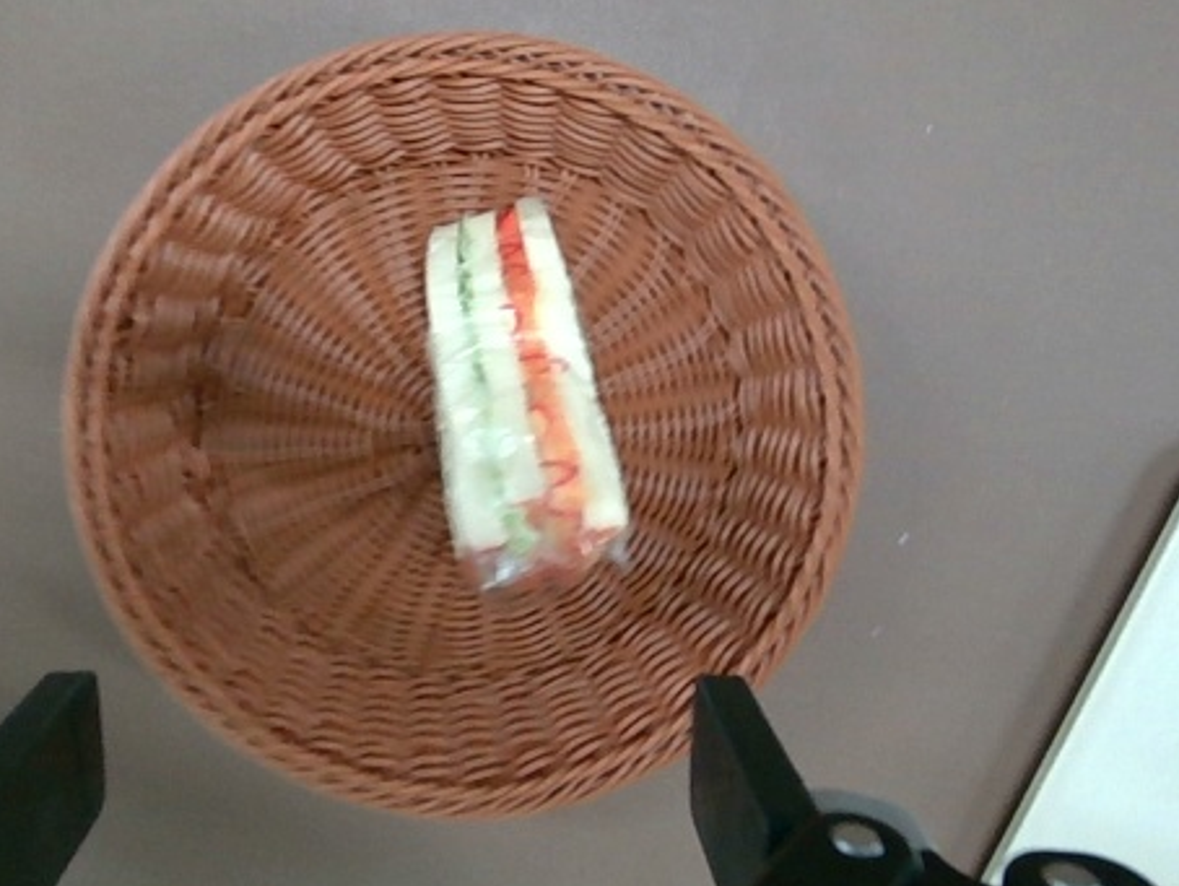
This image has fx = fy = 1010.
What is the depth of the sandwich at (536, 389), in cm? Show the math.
Actual size: about 5.2 cm
Opposite edges: (435, 411), (593, 377)
Apparent size = sqrt((593 - 435)^2 + (411 - 377)^2) = 162 px
Distance = focal length * actual size / apparent size = 1010 * 5.2 / 162 = 32.4 cm
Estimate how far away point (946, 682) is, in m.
0.440
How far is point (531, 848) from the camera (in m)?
0.451
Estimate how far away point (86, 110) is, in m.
0.403
